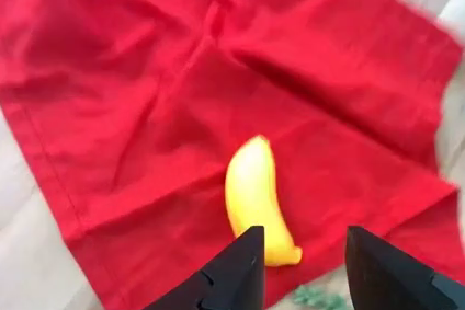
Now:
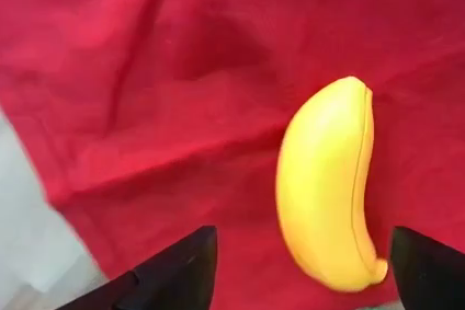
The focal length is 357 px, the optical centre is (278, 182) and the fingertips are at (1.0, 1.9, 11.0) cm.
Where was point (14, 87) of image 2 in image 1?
[50, 165]
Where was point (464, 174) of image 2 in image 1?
[324, 187]
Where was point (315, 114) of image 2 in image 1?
[243, 159]
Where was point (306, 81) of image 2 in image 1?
[232, 146]
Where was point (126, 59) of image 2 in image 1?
[128, 143]
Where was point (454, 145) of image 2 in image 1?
[315, 172]
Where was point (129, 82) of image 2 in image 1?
[129, 157]
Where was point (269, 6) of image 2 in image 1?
[212, 108]
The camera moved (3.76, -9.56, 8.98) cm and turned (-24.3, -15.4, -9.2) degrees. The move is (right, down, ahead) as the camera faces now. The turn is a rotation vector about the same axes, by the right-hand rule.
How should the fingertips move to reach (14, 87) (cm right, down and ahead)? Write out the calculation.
In image 1: (50, 165)
Lens distortion: small
With the camera's turn undone = (50, 165) rotated by (24.3, 15.4, 9.2) degrees = (166, -18)
Parallax in x = 166 - 14 = 152 px
Pixels from centre = 166 - 278 = -112 px
Depth = (focal length · move right - pixels from centre · move ahead) / parallax = (357 · 3.76 - (-112) · 8.98) / 152 = (1342.32 - (-1005.76)) / 152 = 2348.08 / 152 = 15.4 cm
Right of the camera ≈ -11.5 cm
Down from the camera ≈ -4.2 cm
From the fingertips = (right, down, depth) - fingertips = (-11.5, -4.2, 15.4) - (1.0, 1.9, 11.0) = (-12.5, -6.1, 4.4) cm
Between the fingers? no
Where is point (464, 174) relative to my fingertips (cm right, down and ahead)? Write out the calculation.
In image 1: (324, 187)
Lens distortion: small
With the camera's turn undone = (324, 187) rotated by (24.3, 15.4, 9.2) degrees = (450, 38)
Parallax in y = 38 - 174 = -136 px
Pixels from centre = 38 - 182 = -144 px
Depth = (focal length · move down - pixels from centre · move ahead) / parallax = (357 · (-9.56) - (-144) · 8.98) / (-136) = (-3412.92 - (-1293.12)) / (-136) = -2119.8 / (-136) = 15.6 cm
Right of the camera = (x - centre x) · depth / focal length = (464 - 278) · 15.6 / 357 = 8.1 cm
Down from the camera = (y - centre y) · depth / focal length = (174 - 182) · 15.6 / 357 = -0.3 cm
From the fingertips = (right, down, depth) - fingertips = (8.1, -0.3, 15.6) - (1.0, 1.9, 11.0) = (7.1, -2.2, 4.6) cm
Between the fingers? no
